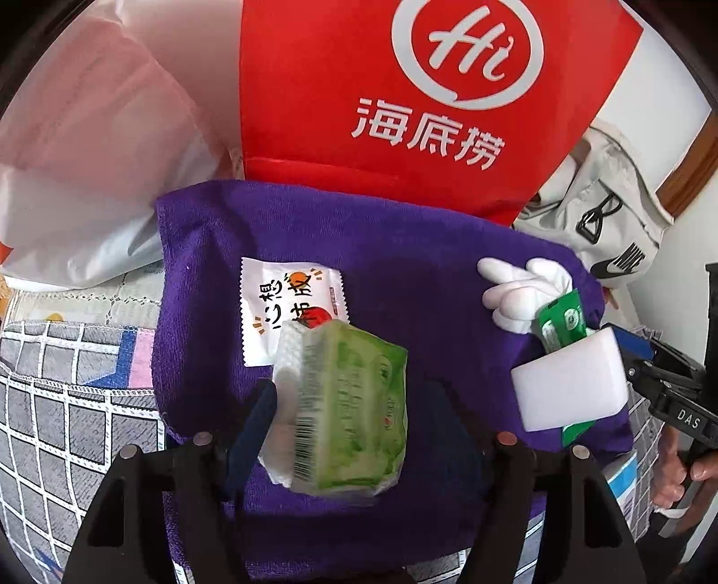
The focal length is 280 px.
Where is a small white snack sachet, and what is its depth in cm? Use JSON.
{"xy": [305, 293], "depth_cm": 15.8}
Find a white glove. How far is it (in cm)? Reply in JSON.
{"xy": [522, 293], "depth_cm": 17.5}
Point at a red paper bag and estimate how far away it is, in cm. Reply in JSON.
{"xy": [449, 104], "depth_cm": 11.3}
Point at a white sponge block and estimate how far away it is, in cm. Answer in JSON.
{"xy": [577, 384], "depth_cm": 12.0}
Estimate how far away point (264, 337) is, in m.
0.144
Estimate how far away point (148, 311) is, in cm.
13.9
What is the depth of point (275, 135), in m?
0.133
